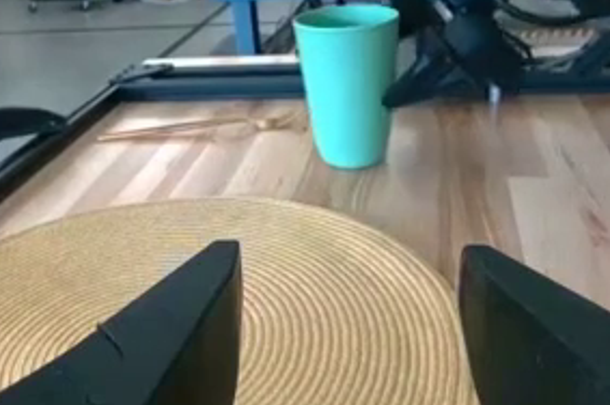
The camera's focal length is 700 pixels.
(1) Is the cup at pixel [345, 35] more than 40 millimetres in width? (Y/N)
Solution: Y
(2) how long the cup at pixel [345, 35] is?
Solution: ~135 millimetres
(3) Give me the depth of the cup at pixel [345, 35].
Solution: ~525 millimetres
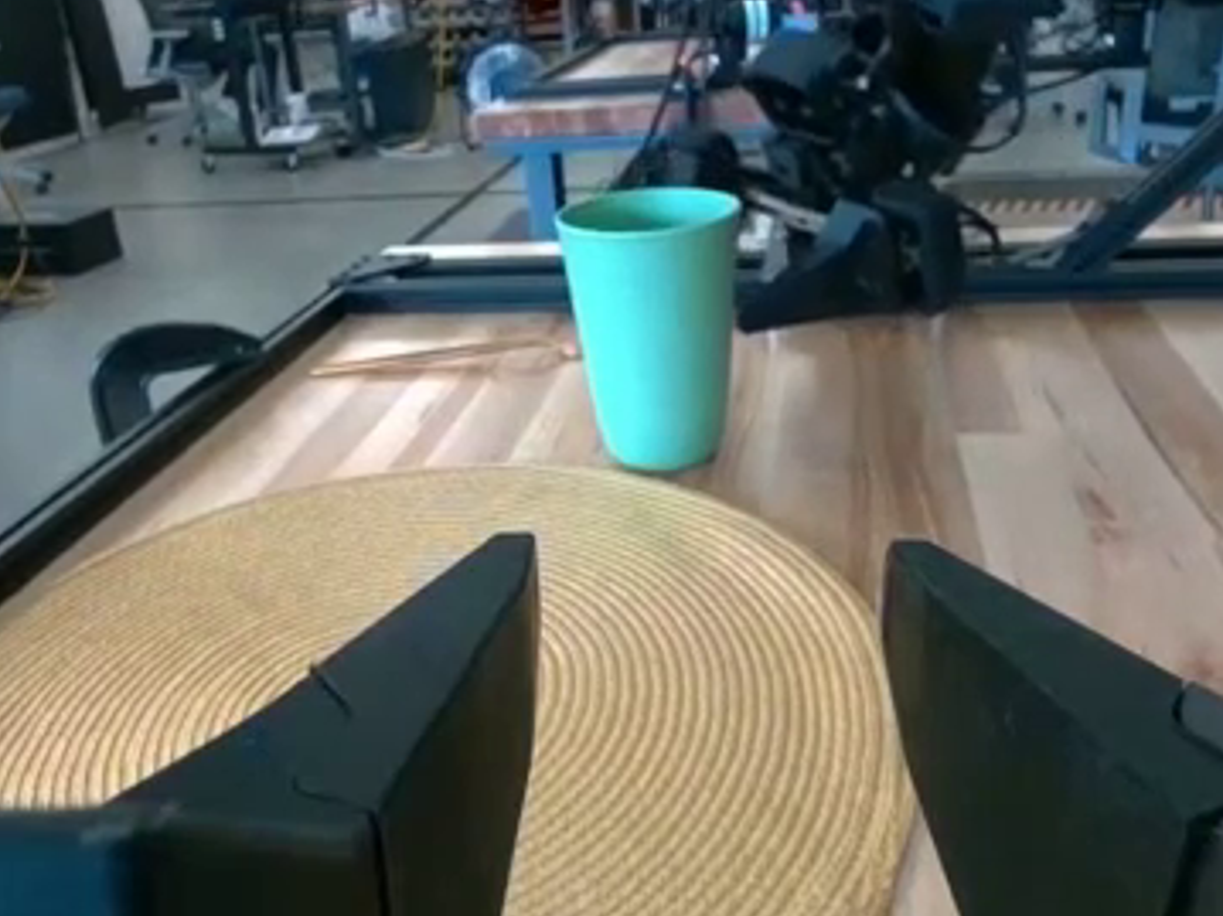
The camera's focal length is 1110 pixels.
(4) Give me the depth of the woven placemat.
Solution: ~324 millimetres
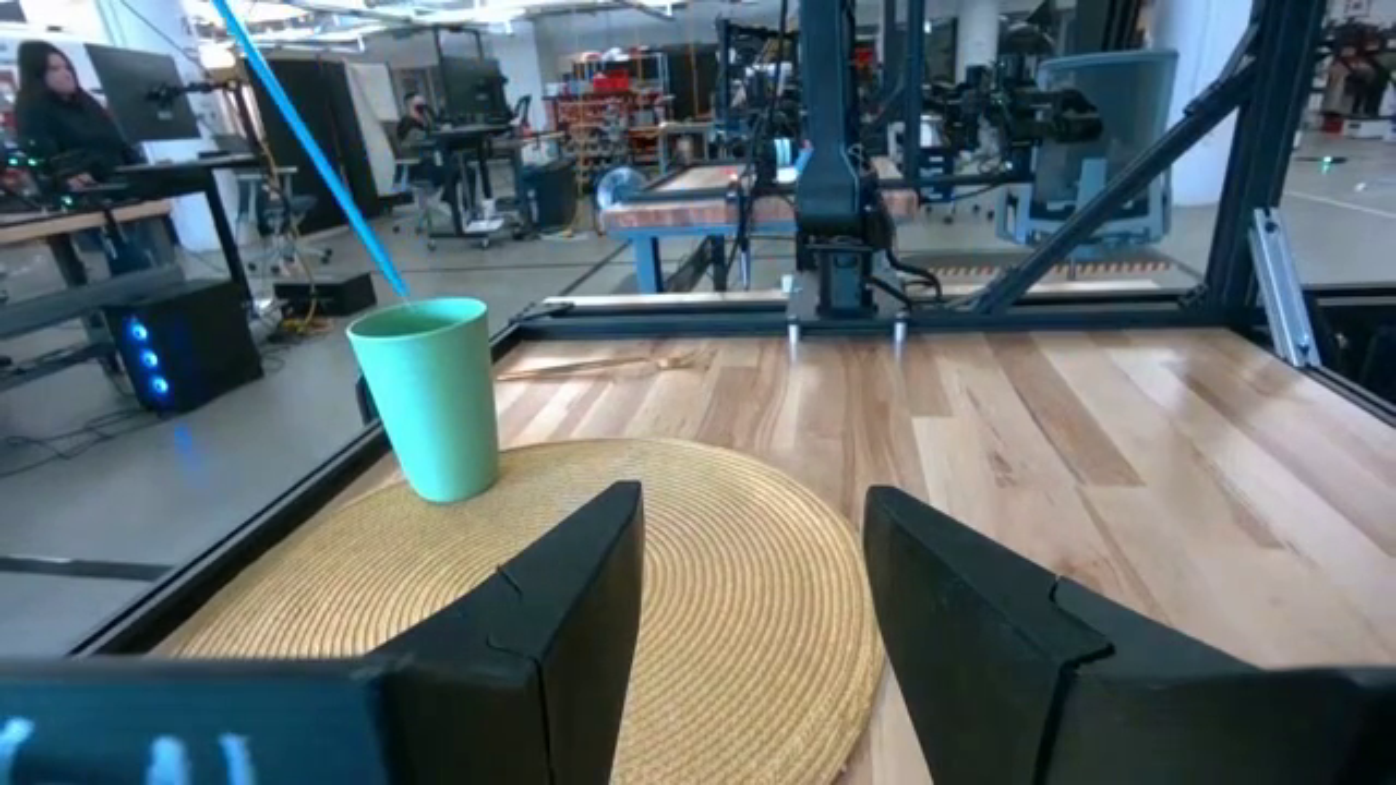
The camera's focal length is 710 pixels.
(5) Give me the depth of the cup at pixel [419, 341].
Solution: ~416 millimetres
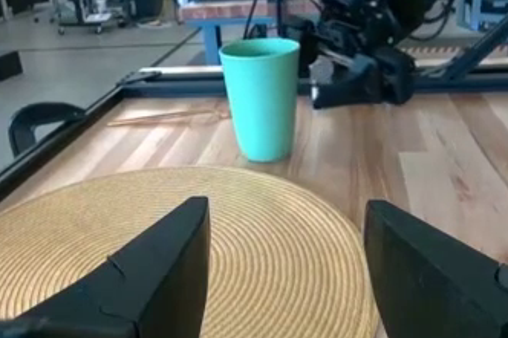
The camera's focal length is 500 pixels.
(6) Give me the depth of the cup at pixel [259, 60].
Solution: ~493 millimetres
